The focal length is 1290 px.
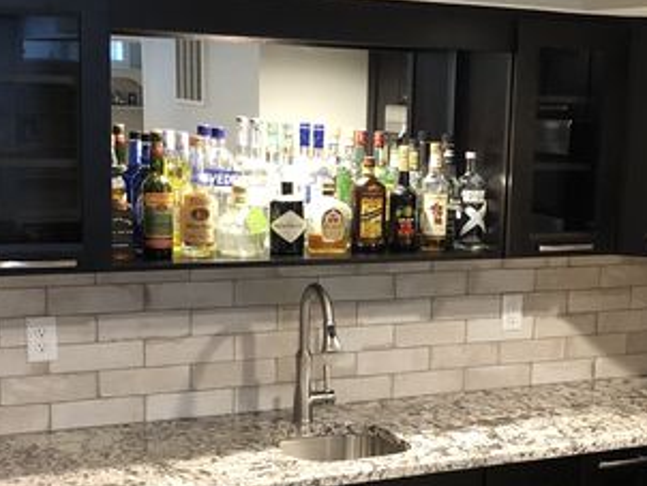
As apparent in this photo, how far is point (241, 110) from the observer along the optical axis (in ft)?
11.7

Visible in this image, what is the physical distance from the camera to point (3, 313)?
347cm

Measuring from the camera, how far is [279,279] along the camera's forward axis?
12.3 ft

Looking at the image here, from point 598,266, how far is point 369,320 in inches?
33.2

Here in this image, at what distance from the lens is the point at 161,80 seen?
3475mm

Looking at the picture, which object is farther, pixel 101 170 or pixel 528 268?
pixel 528 268

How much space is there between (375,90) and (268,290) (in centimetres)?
66

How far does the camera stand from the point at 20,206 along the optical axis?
3.18m

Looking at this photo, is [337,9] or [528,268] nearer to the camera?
[337,9]

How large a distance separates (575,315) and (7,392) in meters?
1.80

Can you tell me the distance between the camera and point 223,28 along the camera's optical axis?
3.27m

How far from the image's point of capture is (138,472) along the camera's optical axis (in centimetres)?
320

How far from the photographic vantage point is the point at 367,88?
12.4 feet

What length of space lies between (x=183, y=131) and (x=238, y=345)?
0.64 m

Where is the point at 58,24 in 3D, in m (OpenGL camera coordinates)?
(-0.61, 0.50, -3.13)

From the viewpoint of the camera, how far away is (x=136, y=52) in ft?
11.2

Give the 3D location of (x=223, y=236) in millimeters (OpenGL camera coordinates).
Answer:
(-262, 15, -3502)

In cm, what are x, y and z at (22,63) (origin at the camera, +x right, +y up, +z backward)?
(-69, 41, -313)

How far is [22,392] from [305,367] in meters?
0.75

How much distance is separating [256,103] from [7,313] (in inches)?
34.0
